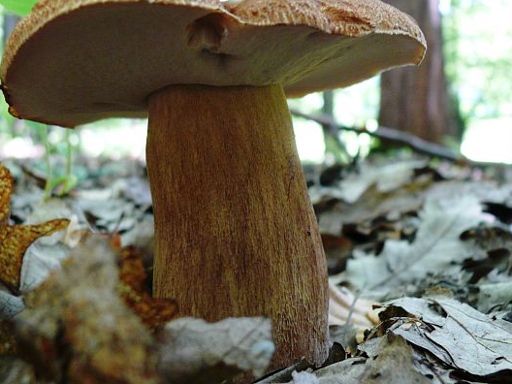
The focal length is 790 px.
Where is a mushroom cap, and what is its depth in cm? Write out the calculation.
Location: (189, 44)
Edges: (3, 58), (419, 29)
Apparent span = sqrt((419 - 3)**2 + (58 - 29)**2) = 417 px
Real span ~ 12.7 cm
Distance from the camera = focal length * real span / apparent span = 790 * 12.7 / 417 = 24.1 cm
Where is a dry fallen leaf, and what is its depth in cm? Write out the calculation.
Location: (139, 293)
Edges: (119, 251), (162, 325)
Apparent span = sqrt((162 - 119)**2 + (325 - 251)**2) = 86 px
Real span ~ 2.3 cm
Distance from the camera = focal length * real span / apparent span = 790 * 2.3 / 86 = 21.1 cm
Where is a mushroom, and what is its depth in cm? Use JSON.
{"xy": [210, 122], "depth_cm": 26.5}
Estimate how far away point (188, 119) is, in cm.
26.6
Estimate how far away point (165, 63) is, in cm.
25.1
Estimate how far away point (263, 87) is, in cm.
27.6
